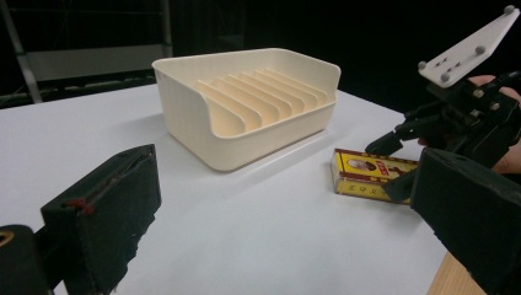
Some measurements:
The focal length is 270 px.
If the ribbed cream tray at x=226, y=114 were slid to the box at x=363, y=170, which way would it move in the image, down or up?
Down

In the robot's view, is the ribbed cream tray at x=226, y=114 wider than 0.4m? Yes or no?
No

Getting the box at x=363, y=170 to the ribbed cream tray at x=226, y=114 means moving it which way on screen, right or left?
Left

